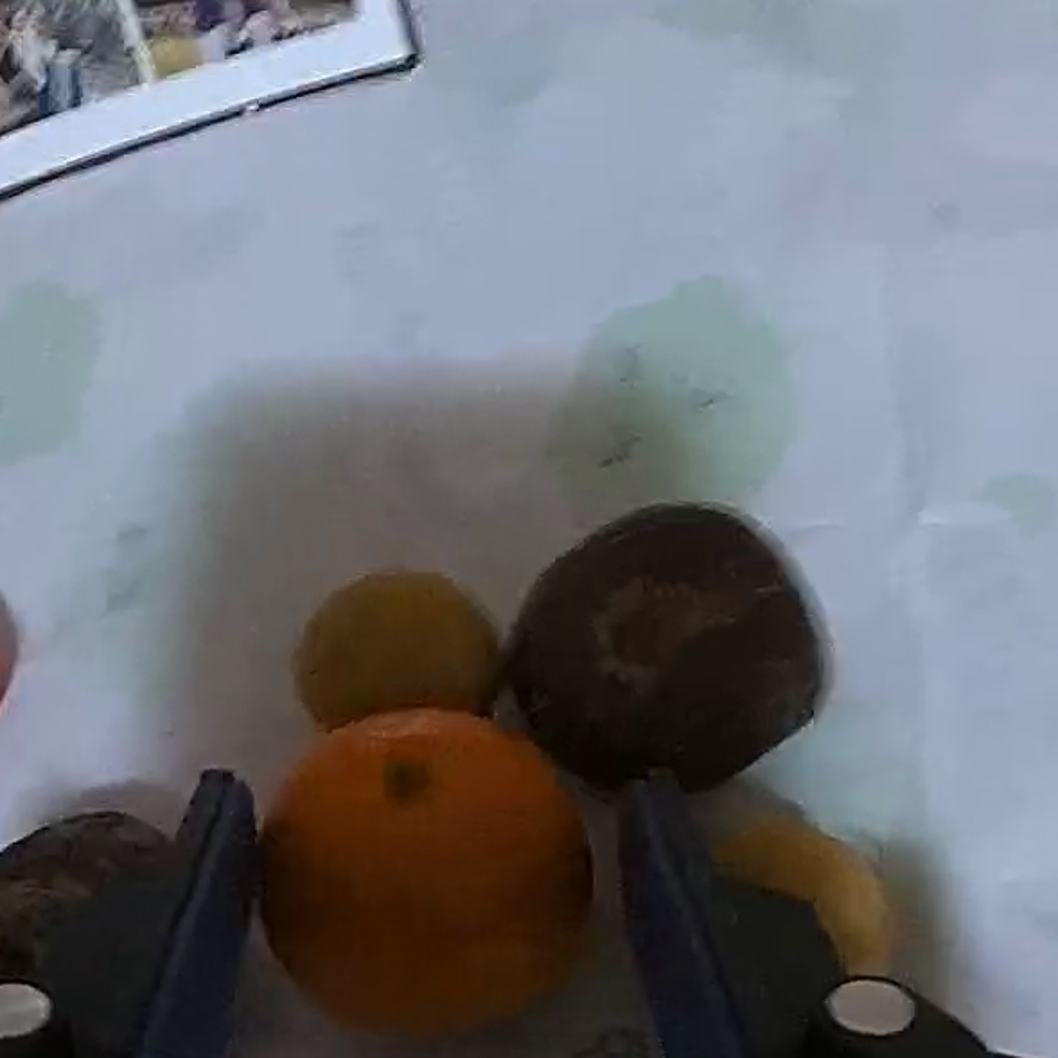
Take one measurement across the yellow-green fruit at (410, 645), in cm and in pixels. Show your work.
Physical size ~ 3.0 cm
Endpoints: (293, 657), (500, 637)
Apparent size = sqrt((500 - 293)**2 + (657 - 637)**2) = 208 px
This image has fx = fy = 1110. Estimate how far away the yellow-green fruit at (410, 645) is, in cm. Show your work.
Distance = focal length * physical size / apparent size = 1110 * 3.0 / 208 = 16.0 cm
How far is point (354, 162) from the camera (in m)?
0.28
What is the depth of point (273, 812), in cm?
12.1
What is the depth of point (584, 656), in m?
0.14
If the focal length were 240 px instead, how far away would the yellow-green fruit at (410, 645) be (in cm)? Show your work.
Distance = focal length * physical size / apparent size = 240 * 3.0 / 208 = 3.5 cm
